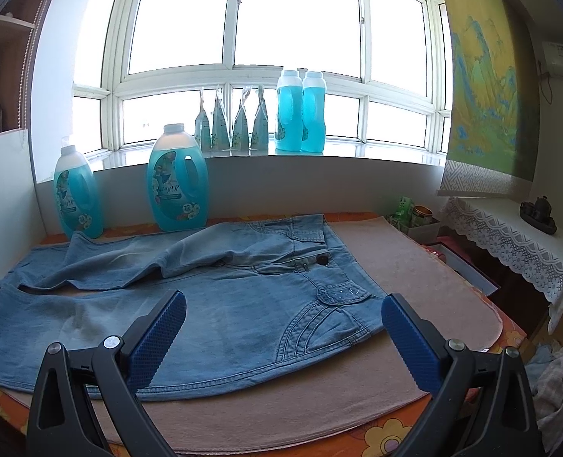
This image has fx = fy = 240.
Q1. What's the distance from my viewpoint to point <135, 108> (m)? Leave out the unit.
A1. 1.111

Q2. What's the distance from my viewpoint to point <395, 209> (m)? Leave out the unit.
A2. 0.812

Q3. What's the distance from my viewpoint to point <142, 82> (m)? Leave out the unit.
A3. 1.007

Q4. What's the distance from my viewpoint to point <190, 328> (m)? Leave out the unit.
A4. 0.296

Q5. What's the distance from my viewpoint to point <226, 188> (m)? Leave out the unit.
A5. 0.655

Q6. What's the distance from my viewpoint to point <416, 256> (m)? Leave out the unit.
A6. 0.509

